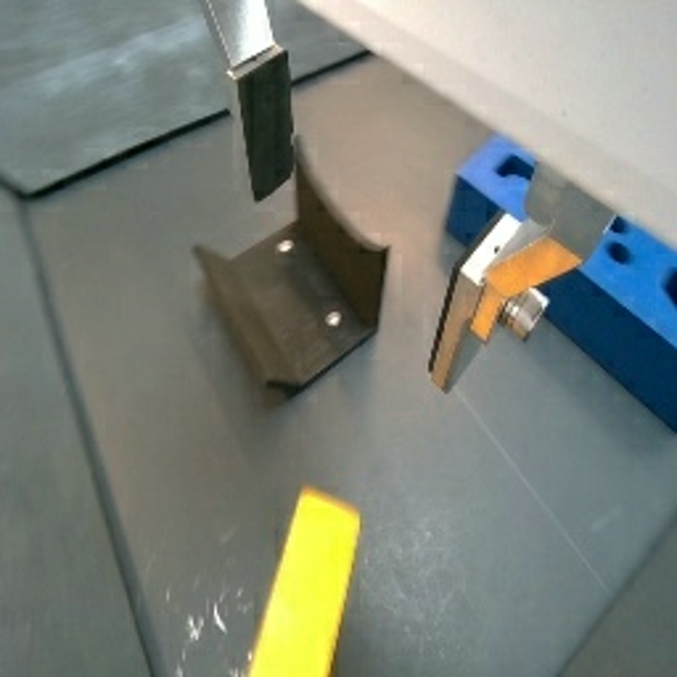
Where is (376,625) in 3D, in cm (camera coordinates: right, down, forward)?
(2.8, 13.2, 25.0)

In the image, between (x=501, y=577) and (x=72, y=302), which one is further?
(x=72, y=302)

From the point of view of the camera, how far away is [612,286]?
307 mm

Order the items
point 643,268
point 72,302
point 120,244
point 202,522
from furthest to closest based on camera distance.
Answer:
point 120,244
point 72,302
point 643,268
point 202,522

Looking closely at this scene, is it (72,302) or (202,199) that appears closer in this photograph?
(72,302)

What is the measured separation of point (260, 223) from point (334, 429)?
18.0 centimetres

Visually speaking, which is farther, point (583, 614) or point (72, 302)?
point (72, 302)

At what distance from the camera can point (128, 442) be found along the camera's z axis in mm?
300

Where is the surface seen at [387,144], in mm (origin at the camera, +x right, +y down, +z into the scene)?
(63, -163, 461)

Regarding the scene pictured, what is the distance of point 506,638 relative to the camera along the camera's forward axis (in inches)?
9.75

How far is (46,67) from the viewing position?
0.409 m

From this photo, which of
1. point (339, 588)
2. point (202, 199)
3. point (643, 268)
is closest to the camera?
point (339, 588)

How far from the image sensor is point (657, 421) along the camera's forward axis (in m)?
0.314

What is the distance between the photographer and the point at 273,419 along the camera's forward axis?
311 mm

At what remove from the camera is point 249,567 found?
264mm

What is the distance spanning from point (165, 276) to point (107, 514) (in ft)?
0.530

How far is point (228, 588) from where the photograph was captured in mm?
258

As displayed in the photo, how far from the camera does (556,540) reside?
0.273 m

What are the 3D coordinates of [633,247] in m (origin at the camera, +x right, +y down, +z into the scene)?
(0.241, -0.054, 0.325)

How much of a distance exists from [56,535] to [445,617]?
236 millimetres

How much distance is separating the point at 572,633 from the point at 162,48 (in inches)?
21.12

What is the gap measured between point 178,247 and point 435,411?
0.258 m

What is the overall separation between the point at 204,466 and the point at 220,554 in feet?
0.159
